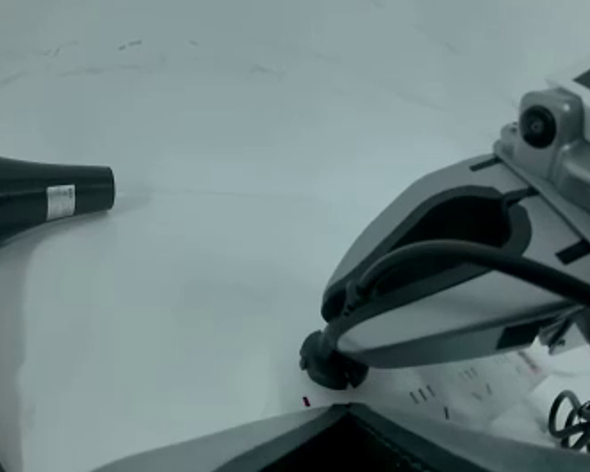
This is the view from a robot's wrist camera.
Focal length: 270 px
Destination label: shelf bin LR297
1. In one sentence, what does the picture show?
It shows grey and black robotic equipment over a pale work surface, with a dark tapered object at the left.
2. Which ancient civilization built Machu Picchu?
The Inca
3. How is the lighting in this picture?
It is rather dim and flat, with a cool blue-green tint.
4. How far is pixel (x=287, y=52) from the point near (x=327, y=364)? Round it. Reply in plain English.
About 36 centimeters.
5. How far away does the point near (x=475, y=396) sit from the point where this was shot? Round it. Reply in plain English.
Maybe 12 centimeters.
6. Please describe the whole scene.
A pale, smooth surface with a few scattered marks fills most of the view. A dark, tapered object with a white label comes in from the left, and a grey and black robotic device with a cable and a small camera reaches in from the right. Part of another grey and black piece shows along the bottom edge.
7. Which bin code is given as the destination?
LR297
